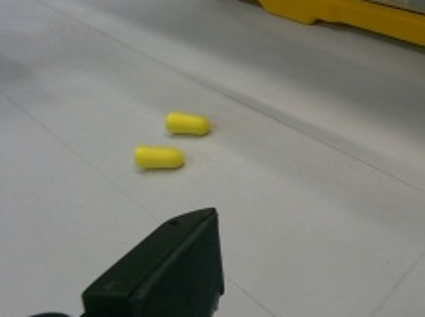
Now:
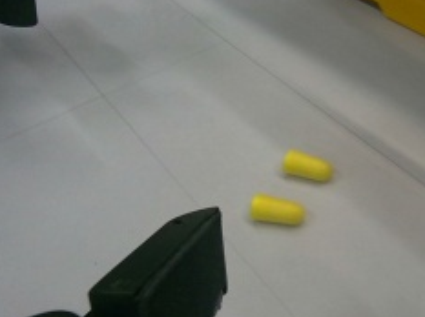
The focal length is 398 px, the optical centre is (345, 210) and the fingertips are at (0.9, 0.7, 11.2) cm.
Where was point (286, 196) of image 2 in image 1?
[166, 145]
